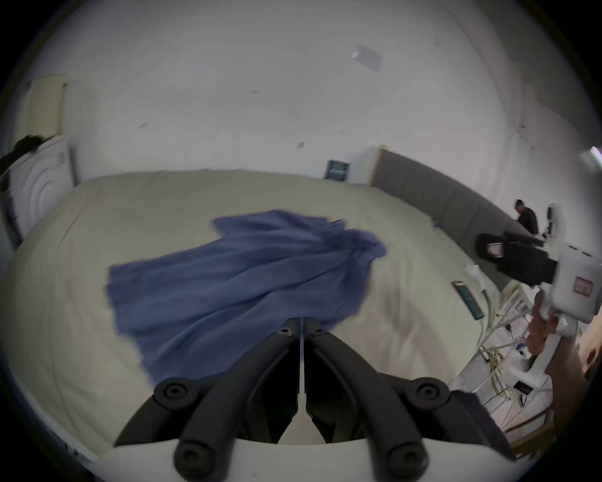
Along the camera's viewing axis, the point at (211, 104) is 71 cm out.
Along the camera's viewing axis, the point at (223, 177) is 76 cm out.
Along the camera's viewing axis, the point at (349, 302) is 32 cm out.
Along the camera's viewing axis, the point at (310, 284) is 33 cm out.
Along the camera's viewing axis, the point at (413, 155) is 133 cm out.
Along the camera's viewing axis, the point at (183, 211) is 45 cm out.
